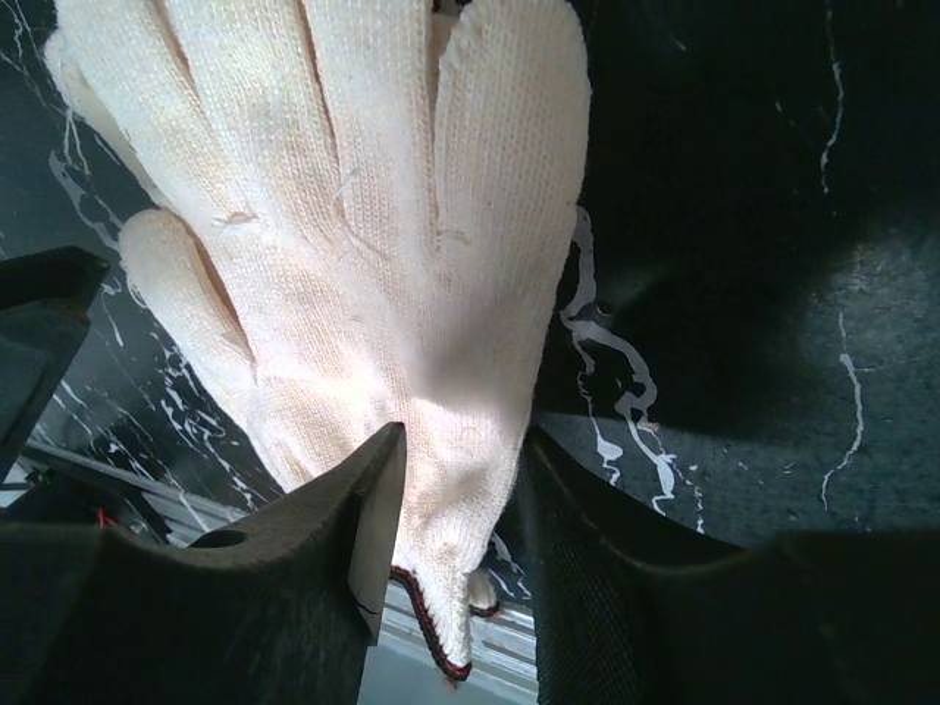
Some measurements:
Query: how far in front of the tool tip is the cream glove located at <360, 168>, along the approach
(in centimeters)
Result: It's 2.4 cm.
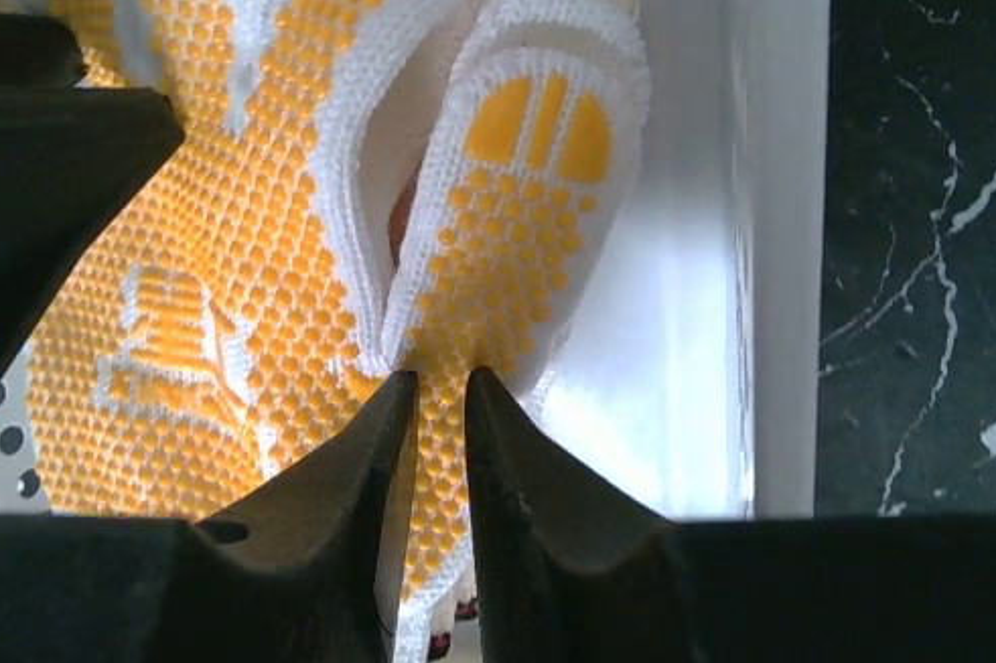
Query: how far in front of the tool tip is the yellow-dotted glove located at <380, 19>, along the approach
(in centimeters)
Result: It's 2.9 cm.
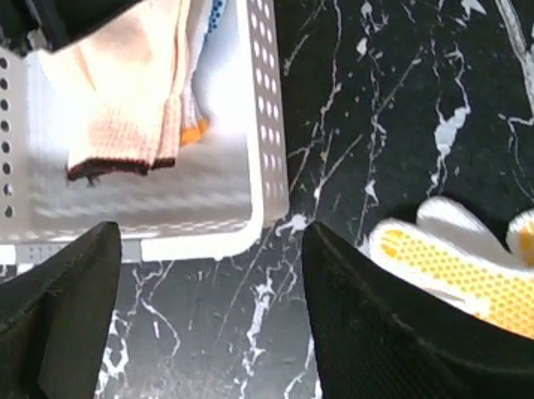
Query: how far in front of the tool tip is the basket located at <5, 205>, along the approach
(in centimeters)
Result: It's 15.4 cm.
